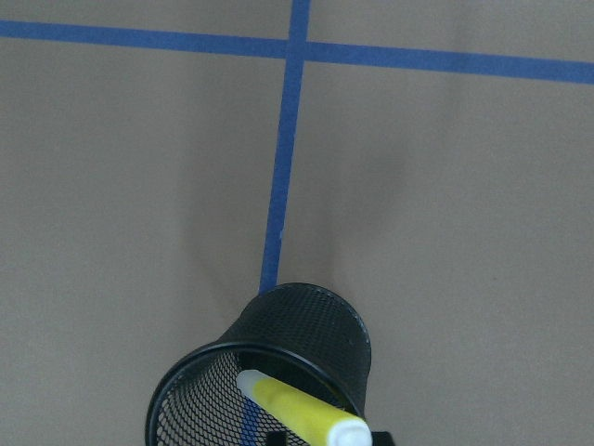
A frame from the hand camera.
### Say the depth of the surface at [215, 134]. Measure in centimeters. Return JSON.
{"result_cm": 24.9}

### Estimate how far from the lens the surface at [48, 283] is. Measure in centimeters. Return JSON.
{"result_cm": 28.3}

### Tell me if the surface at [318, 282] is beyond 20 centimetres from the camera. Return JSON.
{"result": true}

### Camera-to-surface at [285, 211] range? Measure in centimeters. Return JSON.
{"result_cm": 24.7}

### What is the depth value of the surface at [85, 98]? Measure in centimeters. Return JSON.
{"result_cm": 26.2}

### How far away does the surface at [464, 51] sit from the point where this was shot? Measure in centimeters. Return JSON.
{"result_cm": 21.9}

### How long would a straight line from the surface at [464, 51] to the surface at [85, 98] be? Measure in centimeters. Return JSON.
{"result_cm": 21.8}

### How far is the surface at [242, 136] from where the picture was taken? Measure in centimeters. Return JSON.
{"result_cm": 24.6}

